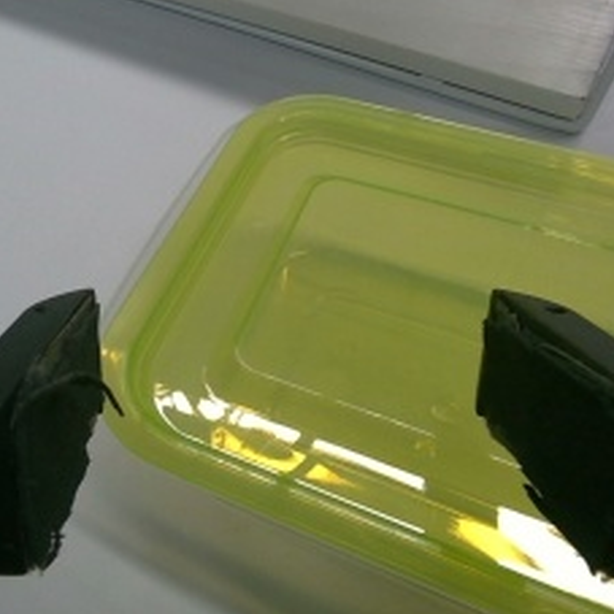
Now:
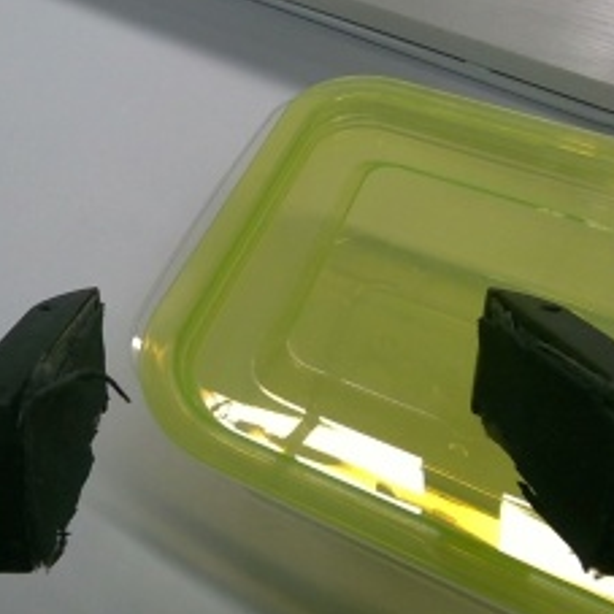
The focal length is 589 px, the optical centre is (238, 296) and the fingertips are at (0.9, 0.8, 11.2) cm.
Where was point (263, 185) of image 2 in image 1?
[218, 200]
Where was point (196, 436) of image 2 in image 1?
[155, 446]
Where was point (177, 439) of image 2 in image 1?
[135, 448]
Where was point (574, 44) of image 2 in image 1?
[522, 54]
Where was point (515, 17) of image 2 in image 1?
[465, 31]
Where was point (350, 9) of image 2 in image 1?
[308, 30]
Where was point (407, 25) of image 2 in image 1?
[362, 43]
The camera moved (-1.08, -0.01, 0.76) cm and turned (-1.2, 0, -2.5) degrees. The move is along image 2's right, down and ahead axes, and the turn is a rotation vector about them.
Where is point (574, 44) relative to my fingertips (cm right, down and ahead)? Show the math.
Same point in image 1: (522, 54)
Lens distortion: small
Corrected for the turn = (522, 54) rotated by (1.2, 0, 2.5) degrees = (535, 52)
Disparity in x = 535 - 574 = -39 px
Pixels from centre = 535 - 238 = 297 px
Depth = (focal length * move right - pixels from centre * move ahead) / disparity = (589 * (-1.08) - 297 * 0.76) / (-39) = (-636.12 - 225.72) / (-39) = -861.84 / (-39) = 22.1 cm
Right of the camera ~ 12.8 cm
Down from the camera ~ -9.5 cm
From the fingertips = (right, down, depth) - fingertips = (12.8, -9.5, 22.1) - (0.9, 0.8, 11.2) = (11.9, -10.3, 10.9) cm
Would closing now pinch that exact spot? no
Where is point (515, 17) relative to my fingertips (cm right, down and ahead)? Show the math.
Same point in image 1: (465, 31)
Lens distortion: small
Corrected for the turn = (465, 31) rotated by (1.2, 0, 2.5) degrees = (479, 26)
Disparity in x = 479 - 515 = -36 px
Pixels from centre = 479 - 238 = 241 px
Depth = (focal length * move right - pixels from centre * move ahead) / disparity = (589 * (-1.08) - 241 * 0.76) / (-36) = (-636.12 - 183.16) / (-36) = -819.28 / (-36) = 22.8 cm
Right of the camera = (x - centre x) * depth / focal length = (515 - 238) * 22.8 / 589 = 10.7 cm
Down from the camera = (y - centre y) * depth / focal length = (17 - 296) * 22.8 / 589 = -10.8 cm
From the fingertips = (right, down, depth) - fingertips = (10.7, -10.8, 22.8) - (0.9, 0.8, 11.2) = (9.8, -11.6, 11.6) cm
Would closing now pinch that exact spot? no
